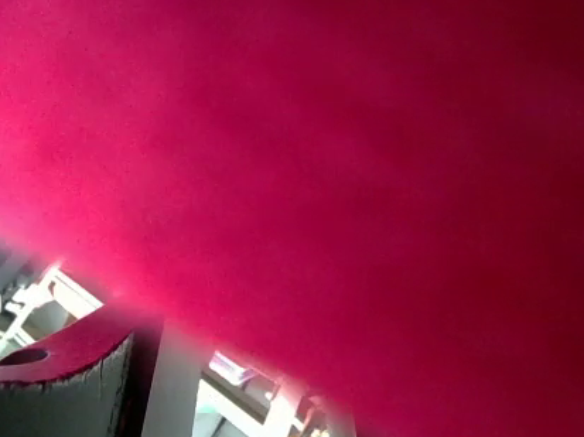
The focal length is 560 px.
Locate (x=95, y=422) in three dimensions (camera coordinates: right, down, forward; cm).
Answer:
(-2.1, 2.2, 6.1)

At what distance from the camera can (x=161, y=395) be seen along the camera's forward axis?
0.288 ft

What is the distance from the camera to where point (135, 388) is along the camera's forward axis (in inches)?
2.99

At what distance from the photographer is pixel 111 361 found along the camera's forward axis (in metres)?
0.074

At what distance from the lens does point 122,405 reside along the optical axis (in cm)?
7.1

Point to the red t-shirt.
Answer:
(389, 120)

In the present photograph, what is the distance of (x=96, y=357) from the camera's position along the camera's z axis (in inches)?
2.92

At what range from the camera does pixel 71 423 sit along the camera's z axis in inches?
2.03

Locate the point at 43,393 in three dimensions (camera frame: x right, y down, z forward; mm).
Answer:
(-20, 14, 45)

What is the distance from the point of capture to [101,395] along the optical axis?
59 mm

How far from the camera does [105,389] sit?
6.1cm
